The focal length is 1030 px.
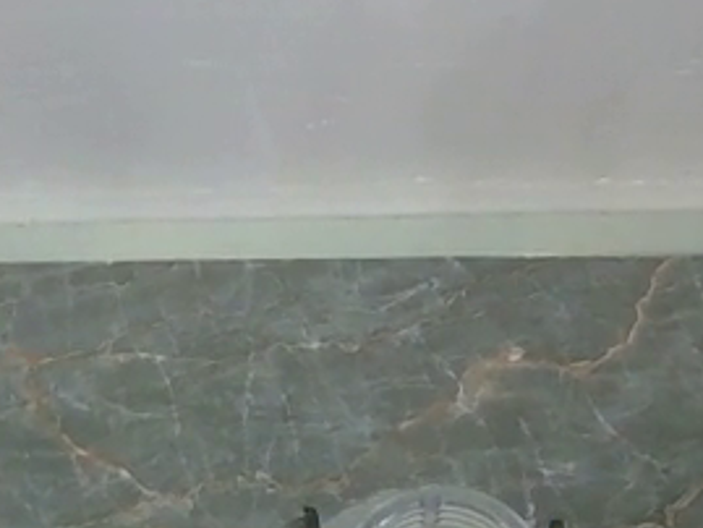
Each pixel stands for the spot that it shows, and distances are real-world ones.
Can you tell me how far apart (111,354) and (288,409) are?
0.223 feet

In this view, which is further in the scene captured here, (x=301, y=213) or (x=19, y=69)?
(x=301, y=213)

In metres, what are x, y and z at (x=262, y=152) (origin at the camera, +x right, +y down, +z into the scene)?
(-0.032, -0.040, 0.397)

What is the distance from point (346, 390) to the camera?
1.197ft

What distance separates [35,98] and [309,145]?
0.096m

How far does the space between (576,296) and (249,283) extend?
12.3 centimetres

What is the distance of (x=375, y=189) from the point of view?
1.343ft

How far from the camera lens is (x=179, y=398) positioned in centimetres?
36.5

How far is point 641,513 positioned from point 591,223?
0.122 meters

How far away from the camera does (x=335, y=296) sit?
0.387 m

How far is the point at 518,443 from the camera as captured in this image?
0.351 m

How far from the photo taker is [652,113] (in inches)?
14.98

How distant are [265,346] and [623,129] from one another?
0.157 m

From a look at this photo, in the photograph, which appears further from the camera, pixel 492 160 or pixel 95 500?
pixel 492 160

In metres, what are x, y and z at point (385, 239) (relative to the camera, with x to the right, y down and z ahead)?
(0.014, -0.009, 0.403)

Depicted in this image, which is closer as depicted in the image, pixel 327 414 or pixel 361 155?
pixel 327 414

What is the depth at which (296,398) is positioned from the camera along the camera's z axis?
364 mm

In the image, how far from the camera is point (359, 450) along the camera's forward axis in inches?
13.84

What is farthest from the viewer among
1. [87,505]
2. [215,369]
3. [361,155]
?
[361,155]

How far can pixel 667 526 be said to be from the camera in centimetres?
33.1

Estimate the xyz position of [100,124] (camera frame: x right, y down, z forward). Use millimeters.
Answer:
(-88, -48, 385)

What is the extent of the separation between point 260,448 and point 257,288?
6.5 centimetres

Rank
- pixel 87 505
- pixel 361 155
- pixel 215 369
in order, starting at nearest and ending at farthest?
pixel 87 505 → pixel 215 369 → pixel 361 155
